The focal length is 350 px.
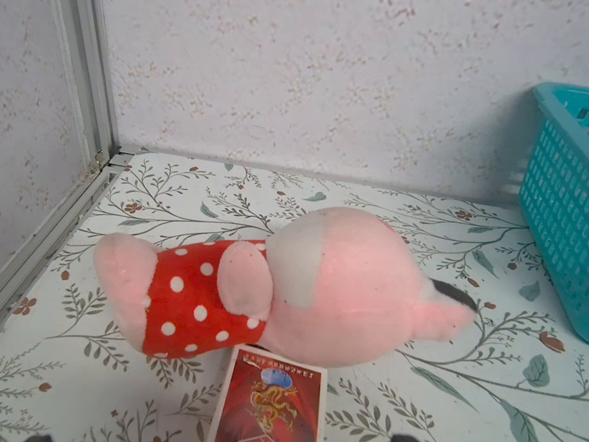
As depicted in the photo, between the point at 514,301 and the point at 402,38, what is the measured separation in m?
0.252

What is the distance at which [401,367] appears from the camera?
0.837ft

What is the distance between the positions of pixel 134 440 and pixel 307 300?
12.2 centimetres

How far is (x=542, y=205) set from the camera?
0.379m

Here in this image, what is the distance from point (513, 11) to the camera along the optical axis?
0.392m

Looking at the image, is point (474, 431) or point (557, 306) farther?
point (557, 306)

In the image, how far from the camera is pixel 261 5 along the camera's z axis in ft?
1.241

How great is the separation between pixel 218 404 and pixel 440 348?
169mm

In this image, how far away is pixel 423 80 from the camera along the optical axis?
1.379 ft

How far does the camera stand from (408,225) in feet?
1.263

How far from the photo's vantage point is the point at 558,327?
0.315 meters

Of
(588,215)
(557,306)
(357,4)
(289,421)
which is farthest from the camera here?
(357,4)

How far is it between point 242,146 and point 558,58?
0.323 m

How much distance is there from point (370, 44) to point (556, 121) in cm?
17.3

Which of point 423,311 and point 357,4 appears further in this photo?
point 357,4

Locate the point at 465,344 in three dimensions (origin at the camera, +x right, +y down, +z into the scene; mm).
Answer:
(120, 86, 283)

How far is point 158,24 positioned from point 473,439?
1.443 feet

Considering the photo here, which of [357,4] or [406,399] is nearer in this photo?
[406,399]

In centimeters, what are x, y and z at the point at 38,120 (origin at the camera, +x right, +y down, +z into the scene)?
(-26.3, -9.8, 32.7)

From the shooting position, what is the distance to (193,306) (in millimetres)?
180

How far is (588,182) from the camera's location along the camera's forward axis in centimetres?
31.2

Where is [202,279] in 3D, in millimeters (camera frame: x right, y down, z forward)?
(-52, 30, 185)

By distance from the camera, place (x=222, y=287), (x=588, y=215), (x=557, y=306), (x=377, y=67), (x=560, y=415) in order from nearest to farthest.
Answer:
(x=222, y=287)
(x=560, y=415)
(x=588, y=215)
(x=557, y=306)
(x=377, y=67)
